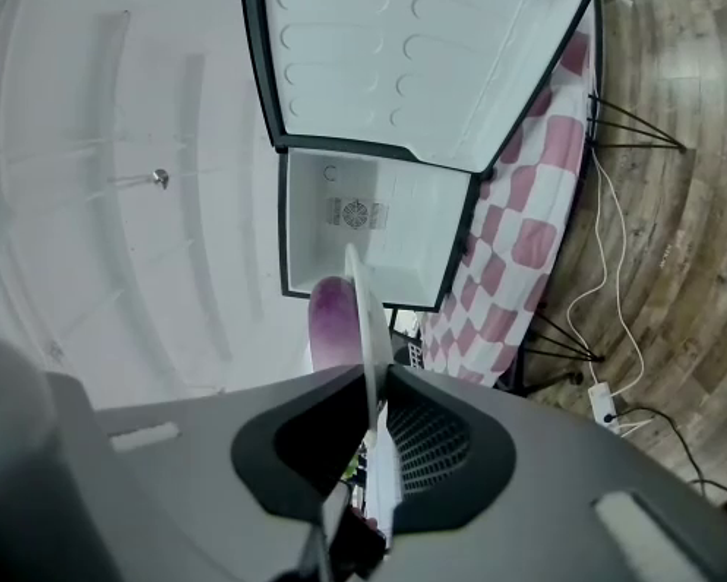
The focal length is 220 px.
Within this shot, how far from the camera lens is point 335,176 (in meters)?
0.649

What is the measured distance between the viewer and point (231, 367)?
11.934 feet

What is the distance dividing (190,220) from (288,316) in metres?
2.194

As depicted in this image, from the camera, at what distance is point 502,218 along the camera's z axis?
0.386 meters

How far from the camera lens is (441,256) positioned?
593 millimetres

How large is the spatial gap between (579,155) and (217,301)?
4350 millimetres

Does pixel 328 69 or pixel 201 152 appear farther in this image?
pixel 201 152

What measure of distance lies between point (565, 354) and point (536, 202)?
3.273 feet

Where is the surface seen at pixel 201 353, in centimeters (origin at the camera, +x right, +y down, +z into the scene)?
(-269.4, 108.4, 327.6)

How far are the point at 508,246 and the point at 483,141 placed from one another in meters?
0.204

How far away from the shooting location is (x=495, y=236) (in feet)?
1.362

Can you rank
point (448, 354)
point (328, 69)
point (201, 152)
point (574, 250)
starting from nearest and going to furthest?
point (328, 69) < point (448, 354) < point (574, 250) < point (201, 152)

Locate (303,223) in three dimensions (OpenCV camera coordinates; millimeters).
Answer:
(-176, -194, 613)

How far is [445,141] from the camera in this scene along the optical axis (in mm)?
328

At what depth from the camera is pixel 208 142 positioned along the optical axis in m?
2.528

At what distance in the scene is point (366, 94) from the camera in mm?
281

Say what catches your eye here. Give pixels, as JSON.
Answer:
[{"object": "eggplant", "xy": [331, 322]}, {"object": "plate", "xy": [363, 319]}]

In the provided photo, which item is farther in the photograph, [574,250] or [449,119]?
[574,250]
